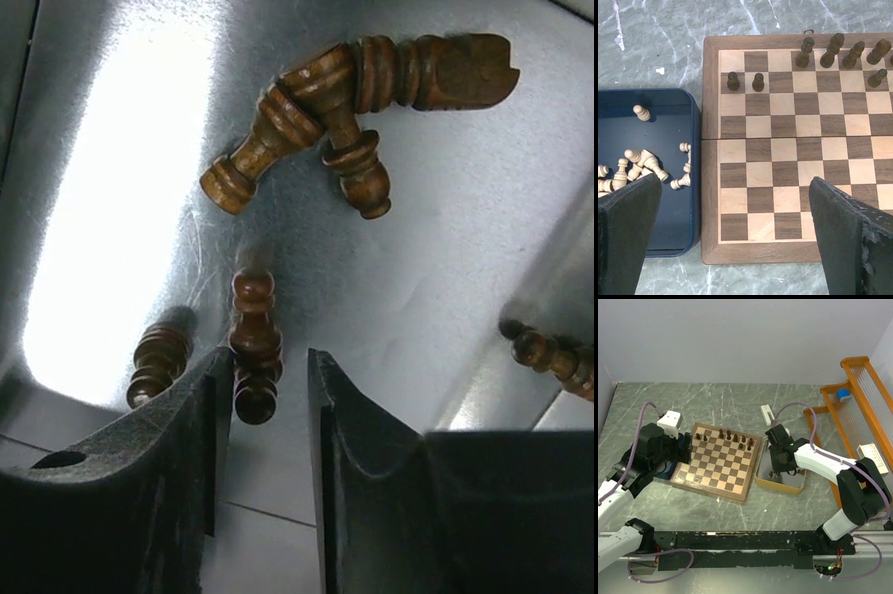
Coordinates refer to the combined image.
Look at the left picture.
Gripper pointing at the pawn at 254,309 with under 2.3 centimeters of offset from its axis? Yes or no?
yes
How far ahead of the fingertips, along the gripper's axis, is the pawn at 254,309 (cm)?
1.1 centimeters
